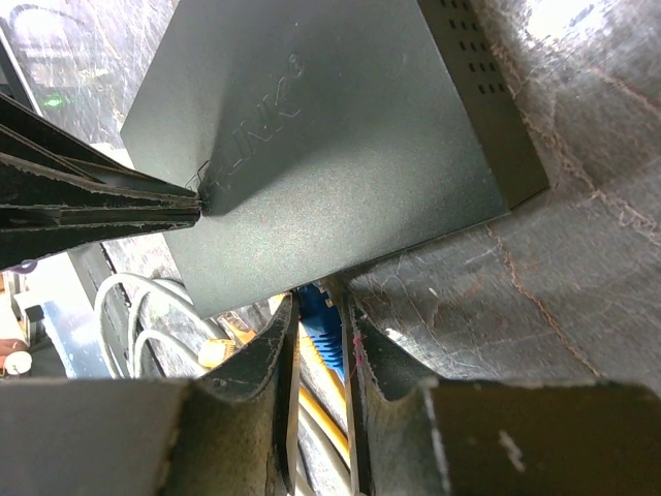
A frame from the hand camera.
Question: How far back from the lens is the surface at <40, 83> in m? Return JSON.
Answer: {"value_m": 0.345}

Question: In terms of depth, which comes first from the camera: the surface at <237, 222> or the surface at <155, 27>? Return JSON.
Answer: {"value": "surface at <237, 222>"}

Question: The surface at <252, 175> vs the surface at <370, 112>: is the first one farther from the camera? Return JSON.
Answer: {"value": true}

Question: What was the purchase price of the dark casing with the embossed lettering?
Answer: The purchase price cannot be determined from the photo.

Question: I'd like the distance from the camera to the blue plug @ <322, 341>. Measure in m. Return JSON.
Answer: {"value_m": 0.149}

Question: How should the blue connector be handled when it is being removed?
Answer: Grip the connector body, not the cable.

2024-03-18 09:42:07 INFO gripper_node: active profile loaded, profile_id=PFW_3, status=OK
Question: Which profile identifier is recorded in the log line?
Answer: PFW_3

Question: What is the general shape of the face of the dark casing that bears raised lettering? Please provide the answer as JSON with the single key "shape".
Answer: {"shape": "rectangular"}

